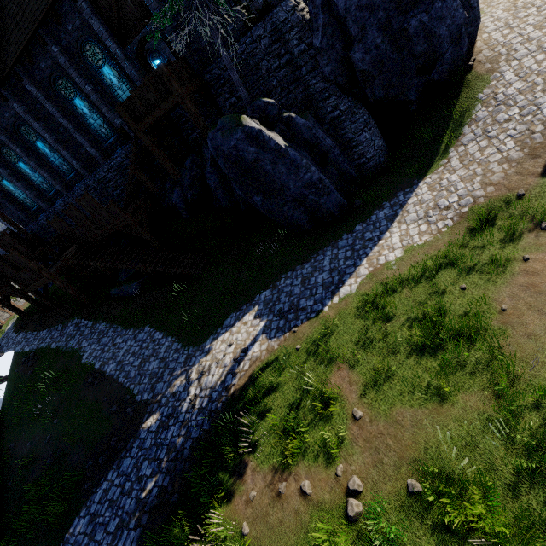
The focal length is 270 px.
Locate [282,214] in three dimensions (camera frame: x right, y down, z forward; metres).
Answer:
(0.49, -2.93, 13.70)

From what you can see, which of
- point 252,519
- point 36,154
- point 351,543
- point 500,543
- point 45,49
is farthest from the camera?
point 36,154

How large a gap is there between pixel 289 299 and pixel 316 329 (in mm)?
2165

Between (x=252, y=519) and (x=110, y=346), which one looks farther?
(x=110, y=346)

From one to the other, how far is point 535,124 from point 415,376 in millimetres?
9568

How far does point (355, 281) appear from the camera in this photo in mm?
9891

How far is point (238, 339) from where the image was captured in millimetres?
11156

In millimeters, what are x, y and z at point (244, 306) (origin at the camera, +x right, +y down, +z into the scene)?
(-1306, 1540, 12477)

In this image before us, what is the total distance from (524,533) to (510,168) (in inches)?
381

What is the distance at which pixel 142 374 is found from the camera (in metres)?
12.6

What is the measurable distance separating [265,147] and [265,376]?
29.2 ft

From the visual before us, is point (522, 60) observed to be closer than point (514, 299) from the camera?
No

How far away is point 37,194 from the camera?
70.2 ft

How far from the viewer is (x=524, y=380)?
5.55m

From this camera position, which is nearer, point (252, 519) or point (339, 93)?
point (252, 519)

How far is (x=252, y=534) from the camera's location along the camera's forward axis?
624 cm

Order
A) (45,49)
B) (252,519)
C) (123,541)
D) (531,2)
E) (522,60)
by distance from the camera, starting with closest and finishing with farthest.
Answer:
(252,519), (123,541), (522,60), (531,2), (45,49)

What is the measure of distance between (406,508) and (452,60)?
15.6m

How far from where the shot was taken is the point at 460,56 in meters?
11.5

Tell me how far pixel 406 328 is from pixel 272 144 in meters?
8.57

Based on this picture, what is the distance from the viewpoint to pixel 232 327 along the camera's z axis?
11914 mm

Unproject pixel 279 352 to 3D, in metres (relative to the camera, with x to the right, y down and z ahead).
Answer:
(0.22, 2.77, 9.49)

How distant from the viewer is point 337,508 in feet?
18.9
